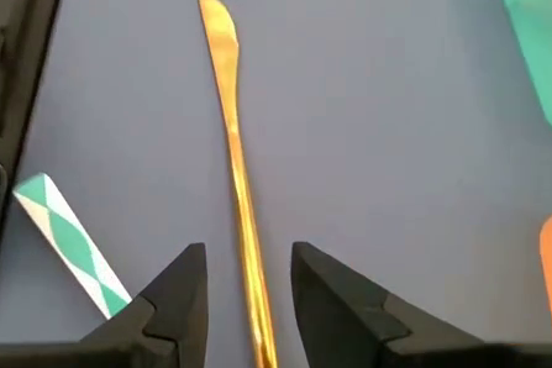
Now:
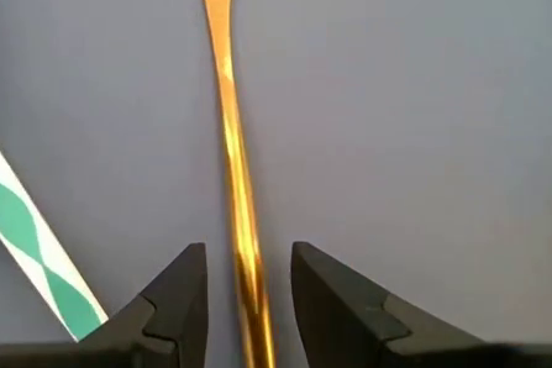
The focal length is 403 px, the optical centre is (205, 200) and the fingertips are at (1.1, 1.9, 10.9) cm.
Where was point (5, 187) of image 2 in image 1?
[67, 221]
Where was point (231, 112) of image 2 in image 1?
[238, 161]
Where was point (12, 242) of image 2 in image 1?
[75, 264]
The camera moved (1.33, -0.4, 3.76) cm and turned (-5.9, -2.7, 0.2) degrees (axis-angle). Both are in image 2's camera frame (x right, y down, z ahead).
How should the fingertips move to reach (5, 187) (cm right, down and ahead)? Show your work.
In image 1: (67, 221)
Lens distortion: small
Corrected for the turn = (67, 221) rotated by (5.9, 2.7, -0.2) degrees = (88, 180)
Disparity in x = 88 − 5 = 83 px
Pixels from centre = 88 − 205 = -117 px
Depth = (focal length × move right − pixels from centre × move ahead) / disparity = (403 × 1.33 − (-117) × 3.76) / 83 = (535.99 − (-439.92)) / 83 = 975.91 / 83 = 11.8 cm
Right of the camera = (x − centre x) × depth / focal length = (5 − 205) × 11.8 / 403 = -5.9 cm
Down from the camera = (y − centre y) × depth / focal length = (187 − 200) × 11.8 / 403 = -0.4 cm
From the fingertips = (right, down, depth) − fingertips = (-5.9, -0.4, 11.8) − (1.1, 1.9, 10.9) = (-7.0, -2.3, 0.9) cm
Would the fingertips close on that exact spot? no
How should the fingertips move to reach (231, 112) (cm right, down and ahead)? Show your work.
In image 1: (238, 161)
Lens distortion: small
Corrected for the turn = (238, 161) rotated by (5.9, 2.7, -0.2) degrees = (258, 118)
Disparity in x = 258 − 231 = 27 px
Pixels from centre = 258 − 205 = 53 px
Depth = (focal length × move right − pixels from centre × move ahead) / disparity = (403 × 1.33 − 53 × 3.76) / 27 = (535.99 − 199.28) / 27 = 336.71 / 27 = 12.5 cm
Right of the camera = (x − centre x) × depth / focal length = (231 − 205) × 12.5 / 403 = 0.8 cm
Down from the camera = (y − centre y) × depth / focal length = (112 − 200) × 12.5 / 403 = -2.7 cm
From the fingertips = (right, down, depth) − fingertips = (0.8, -2.7, 12.5) − (1.1, 1.9, 10.9) = (-0.3, -4.6, 1.6) cm
Would the fingertips close on that exact spot? no
